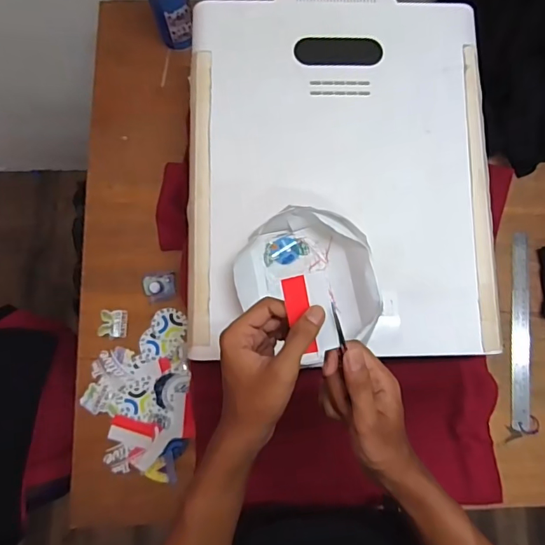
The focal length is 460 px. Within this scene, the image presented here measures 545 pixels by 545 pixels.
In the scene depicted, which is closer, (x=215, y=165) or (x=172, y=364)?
(x=215, y=165)

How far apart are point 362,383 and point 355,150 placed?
354 mm

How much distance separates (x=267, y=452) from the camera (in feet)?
2.237

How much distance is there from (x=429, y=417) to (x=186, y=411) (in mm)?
371

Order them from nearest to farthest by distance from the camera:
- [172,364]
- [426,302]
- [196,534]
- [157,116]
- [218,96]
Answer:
[196,534] < [426,302] < [218,96] < [172,364] < [157,116]

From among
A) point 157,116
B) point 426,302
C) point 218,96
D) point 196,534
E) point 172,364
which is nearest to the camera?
point 196,534

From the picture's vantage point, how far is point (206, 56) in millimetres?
646

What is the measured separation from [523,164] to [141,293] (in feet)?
2.201

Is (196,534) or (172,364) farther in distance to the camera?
(172,364)

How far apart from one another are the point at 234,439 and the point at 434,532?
19.3cm

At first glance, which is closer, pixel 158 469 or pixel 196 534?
pixel 196 534

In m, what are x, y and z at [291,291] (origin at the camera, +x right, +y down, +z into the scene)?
(0.017, 0.017, 0.390)

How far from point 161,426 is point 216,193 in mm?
360

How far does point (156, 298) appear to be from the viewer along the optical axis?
2.406 feet

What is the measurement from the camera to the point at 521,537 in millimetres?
1343

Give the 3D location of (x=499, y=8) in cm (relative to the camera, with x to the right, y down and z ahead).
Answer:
(39.2, -45.2, 78.6)

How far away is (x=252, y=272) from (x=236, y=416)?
23.7 centimetres

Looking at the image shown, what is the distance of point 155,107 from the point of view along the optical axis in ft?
2.706

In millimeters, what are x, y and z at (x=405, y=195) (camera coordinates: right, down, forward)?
(179, -102, 608)

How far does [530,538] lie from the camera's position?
4.429 ft

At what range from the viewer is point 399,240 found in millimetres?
595

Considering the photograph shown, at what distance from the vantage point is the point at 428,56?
0.645 metres

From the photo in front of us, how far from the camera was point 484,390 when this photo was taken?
65.2 centimetres
